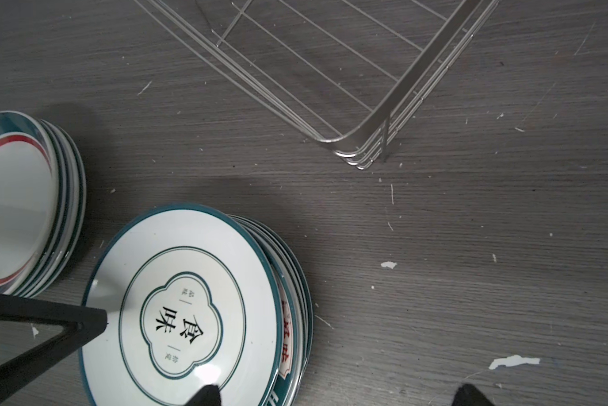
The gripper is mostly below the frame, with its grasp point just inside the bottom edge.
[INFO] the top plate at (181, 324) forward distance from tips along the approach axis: 11.8 centimetres
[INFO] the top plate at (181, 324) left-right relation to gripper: Left
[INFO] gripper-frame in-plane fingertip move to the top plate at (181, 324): 12.2 centimetres left / 8.1 centimetres down
